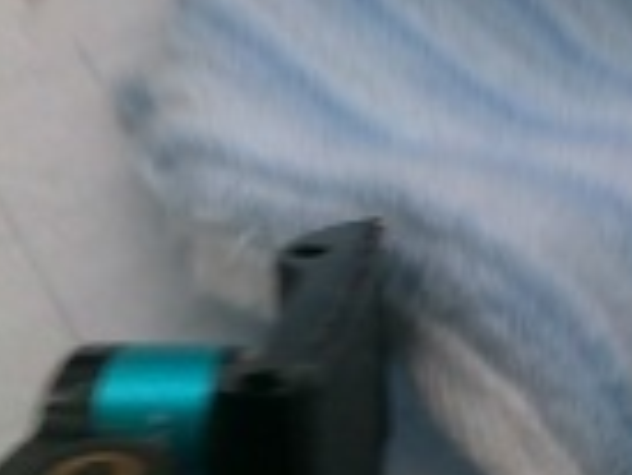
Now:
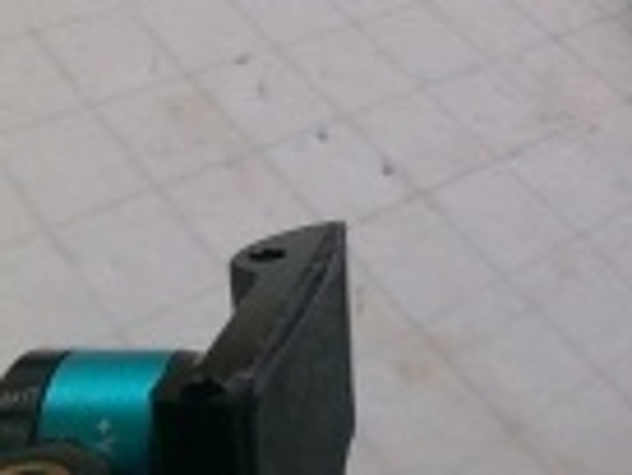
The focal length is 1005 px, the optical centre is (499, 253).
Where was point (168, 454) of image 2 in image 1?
on the gripper
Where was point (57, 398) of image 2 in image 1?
on the gripper
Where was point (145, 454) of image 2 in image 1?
on the gripper
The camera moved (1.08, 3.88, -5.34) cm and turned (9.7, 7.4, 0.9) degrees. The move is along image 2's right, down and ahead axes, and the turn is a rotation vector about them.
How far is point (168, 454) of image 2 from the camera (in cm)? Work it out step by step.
Same point in image 1: it moves with the camera, so can't triangulate
Depth by eye ≈ 7.2 cm
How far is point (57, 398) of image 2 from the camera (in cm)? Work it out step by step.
Same point in image 1: it moves with the camera, so can't triangulate
Depth by eye ≈ 7.8 cm
